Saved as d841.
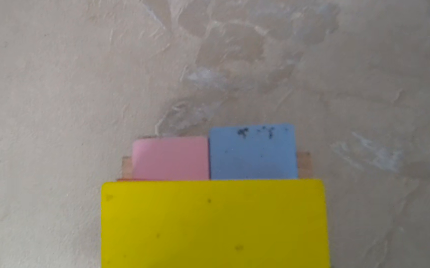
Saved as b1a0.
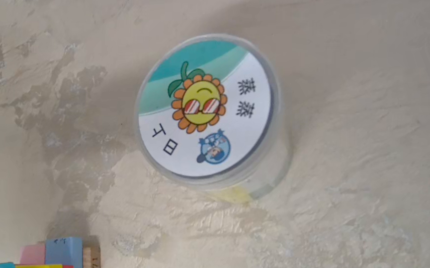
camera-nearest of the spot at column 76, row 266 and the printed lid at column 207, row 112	The printed lid at column 207, row 112.
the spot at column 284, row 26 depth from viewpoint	0.288 m.
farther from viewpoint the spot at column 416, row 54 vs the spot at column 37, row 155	The spot at column 37, row 155.
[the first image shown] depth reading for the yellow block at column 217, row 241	0.093 m.
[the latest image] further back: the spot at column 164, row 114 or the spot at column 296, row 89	The spot at column 296, row 89.
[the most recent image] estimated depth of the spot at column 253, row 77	0.187 m.
